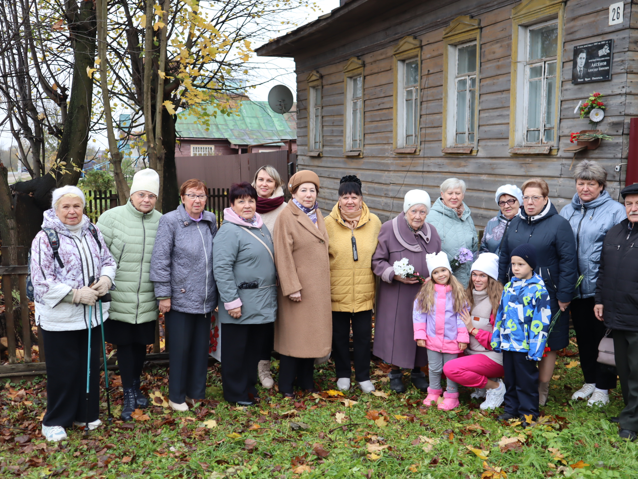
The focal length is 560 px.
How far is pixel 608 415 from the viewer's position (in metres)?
4.47

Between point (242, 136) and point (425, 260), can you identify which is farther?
point (242, 136)

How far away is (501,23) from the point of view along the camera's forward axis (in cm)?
795

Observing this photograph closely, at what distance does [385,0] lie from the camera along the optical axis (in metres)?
10.2

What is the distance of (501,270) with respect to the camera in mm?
4735

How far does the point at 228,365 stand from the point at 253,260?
0.94 meters

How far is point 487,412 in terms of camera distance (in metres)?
4.58

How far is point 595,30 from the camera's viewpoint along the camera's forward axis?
254 inches

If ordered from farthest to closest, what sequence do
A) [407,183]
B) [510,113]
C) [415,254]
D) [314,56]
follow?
[314,56]
[407,183]
[510,113]
[415,254]

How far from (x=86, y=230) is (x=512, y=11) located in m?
6.37

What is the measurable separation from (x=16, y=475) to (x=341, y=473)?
6.85 feet

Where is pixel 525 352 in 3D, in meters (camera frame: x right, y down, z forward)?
(1.57, 0.85, 4.27)

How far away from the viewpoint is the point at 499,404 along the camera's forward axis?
15.3 feet

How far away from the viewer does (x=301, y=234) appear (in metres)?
4.79

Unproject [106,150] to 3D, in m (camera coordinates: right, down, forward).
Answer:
(-2.74, -1.15, 7.19)

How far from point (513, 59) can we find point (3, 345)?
7216mm

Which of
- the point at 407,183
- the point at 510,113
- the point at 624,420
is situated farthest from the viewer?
the point at 407,183

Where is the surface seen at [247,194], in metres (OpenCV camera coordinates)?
(-0.59, -0.37, 4.65)

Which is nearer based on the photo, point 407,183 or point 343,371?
point 343,371

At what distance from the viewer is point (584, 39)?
661cm

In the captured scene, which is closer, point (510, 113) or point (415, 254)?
point (415, 254)

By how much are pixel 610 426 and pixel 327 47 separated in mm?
11099

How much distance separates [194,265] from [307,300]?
1013 mm
